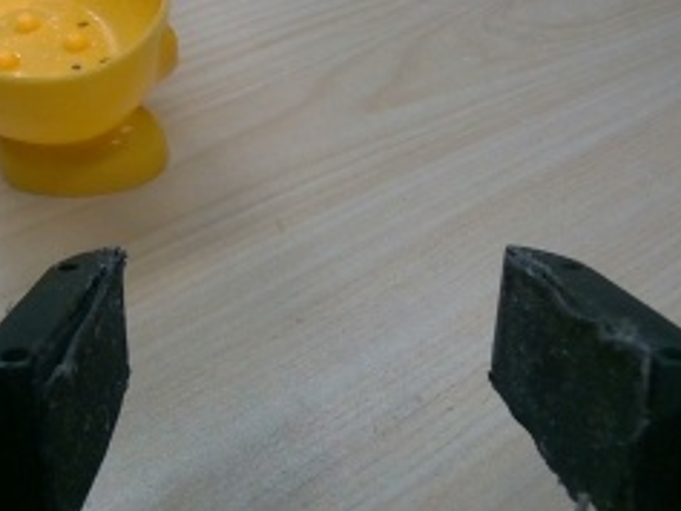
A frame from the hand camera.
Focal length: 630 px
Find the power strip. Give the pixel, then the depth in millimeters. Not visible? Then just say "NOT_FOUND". NOT_FOUND
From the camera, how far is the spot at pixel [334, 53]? roughly 240 millimetres
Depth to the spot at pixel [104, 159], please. roughly 172 millimetres
